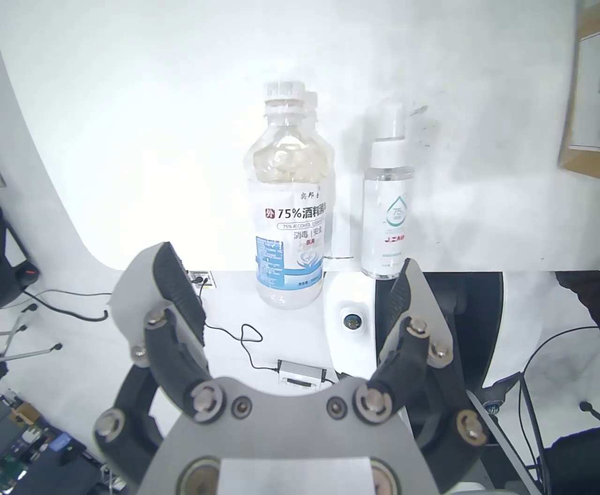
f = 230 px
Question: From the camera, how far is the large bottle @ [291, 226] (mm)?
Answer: About 168 millimetres

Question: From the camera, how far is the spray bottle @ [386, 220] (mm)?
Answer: About 175 millimetres

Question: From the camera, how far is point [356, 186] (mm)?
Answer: About 206 millimetres

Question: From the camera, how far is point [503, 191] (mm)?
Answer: About 181 millimetres

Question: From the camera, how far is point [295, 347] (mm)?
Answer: About 1216 millimetres

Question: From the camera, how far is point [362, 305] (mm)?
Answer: About 589 millimetres

